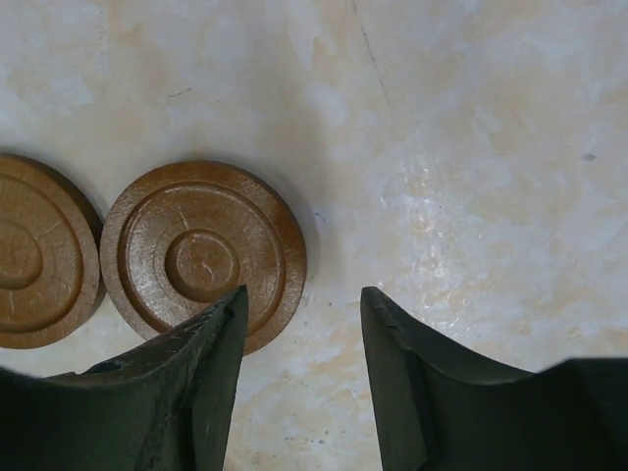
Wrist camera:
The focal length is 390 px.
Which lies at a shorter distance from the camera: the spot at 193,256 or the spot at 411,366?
That's the spot at 411,366.
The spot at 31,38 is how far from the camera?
It's roughly 18.7 cm from the lens.
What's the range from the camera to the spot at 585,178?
Around 19.3 cm.
